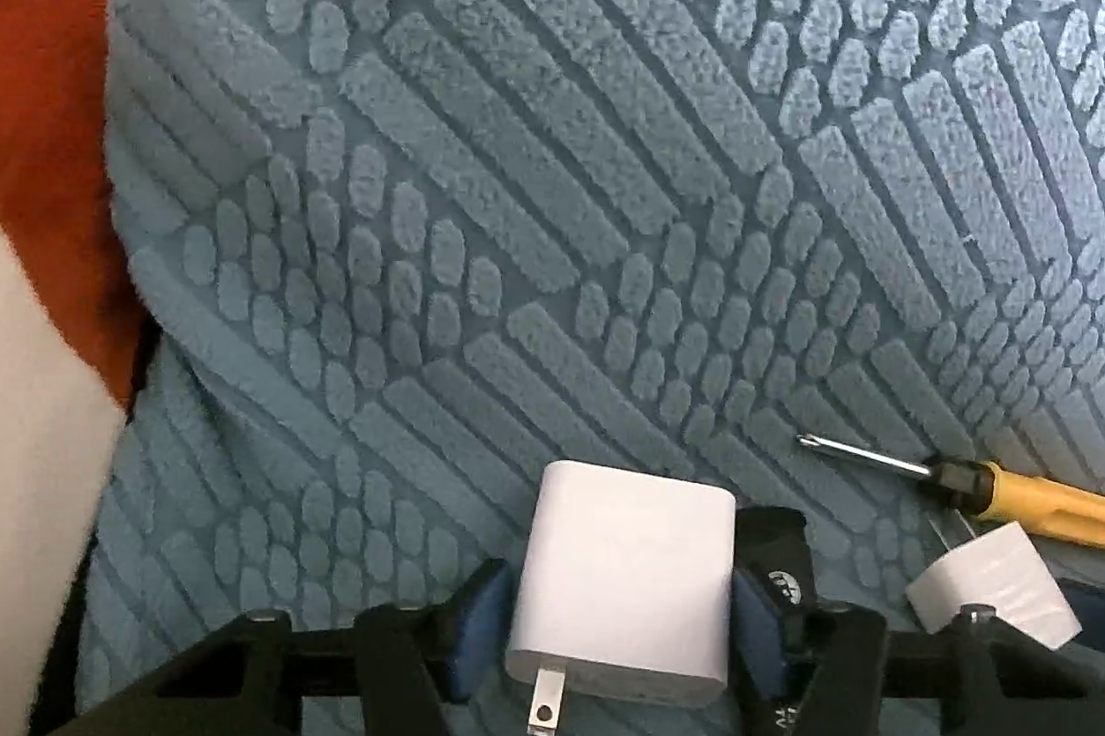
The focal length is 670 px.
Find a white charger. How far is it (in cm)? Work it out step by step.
Location: (624, 600)
Opposite edges: (614, 699), (628, 471)
Size in the image = √((628 − 614)² + (699 − 471)²) = 228 px
True size ≈ 5.0 cm
Depth = focal length × true size ÷ size in the image = 670 × 5.0 ÷ 228 = 14.7 cm
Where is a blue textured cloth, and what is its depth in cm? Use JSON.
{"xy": [624, 177], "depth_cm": 10.6}
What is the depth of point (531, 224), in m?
0.108
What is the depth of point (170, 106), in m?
0.077
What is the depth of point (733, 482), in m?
0.164
